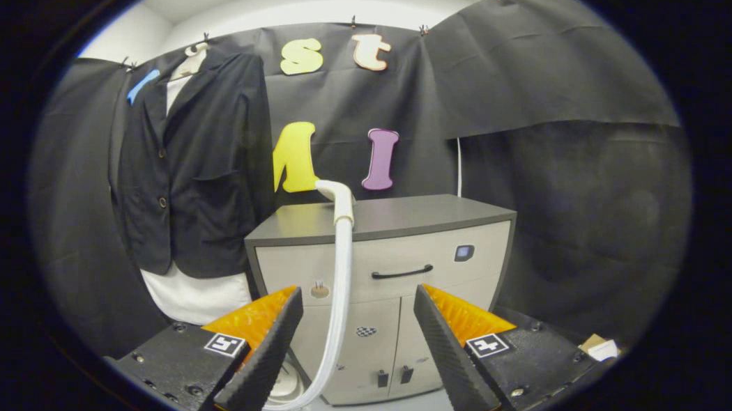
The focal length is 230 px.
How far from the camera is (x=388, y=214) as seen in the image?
1.565 ft

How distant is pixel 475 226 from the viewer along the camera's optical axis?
1.340ft

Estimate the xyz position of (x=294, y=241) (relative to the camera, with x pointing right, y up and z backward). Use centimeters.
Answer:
(-11.1, -6.4, -34.0)

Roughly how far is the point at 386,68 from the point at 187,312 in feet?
4.166

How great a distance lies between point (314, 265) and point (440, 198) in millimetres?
459

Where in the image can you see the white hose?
[340,295]

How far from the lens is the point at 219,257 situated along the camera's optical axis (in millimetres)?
380

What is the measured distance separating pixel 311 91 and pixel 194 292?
928mm

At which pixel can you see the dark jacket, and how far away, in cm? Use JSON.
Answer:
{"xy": [196, 170], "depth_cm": 36.8}

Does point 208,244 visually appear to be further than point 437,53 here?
No

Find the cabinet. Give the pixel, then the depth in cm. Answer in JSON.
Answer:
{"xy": [385, 281], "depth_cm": 39.0}

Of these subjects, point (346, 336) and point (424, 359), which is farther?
point (424, 359)

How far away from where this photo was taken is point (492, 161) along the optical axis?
2.660 feet

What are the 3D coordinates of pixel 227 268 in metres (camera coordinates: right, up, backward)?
(-0.278, -0.145, -0.383)

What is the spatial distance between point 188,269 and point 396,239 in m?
0.440

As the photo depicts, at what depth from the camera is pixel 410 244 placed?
0.385 meters

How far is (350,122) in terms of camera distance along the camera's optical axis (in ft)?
2.985

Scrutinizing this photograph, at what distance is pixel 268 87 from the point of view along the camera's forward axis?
79.7 cm

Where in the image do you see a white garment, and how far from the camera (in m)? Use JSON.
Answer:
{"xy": [200, 295], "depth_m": 0.366}

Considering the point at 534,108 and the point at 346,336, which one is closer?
the point at 346,336

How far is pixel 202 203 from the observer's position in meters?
0.370
